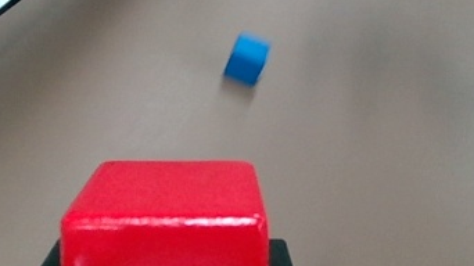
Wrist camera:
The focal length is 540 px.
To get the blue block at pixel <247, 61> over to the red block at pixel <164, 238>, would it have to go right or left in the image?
left
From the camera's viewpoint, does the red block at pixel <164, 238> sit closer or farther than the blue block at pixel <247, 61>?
closer
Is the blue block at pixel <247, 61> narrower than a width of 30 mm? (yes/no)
no
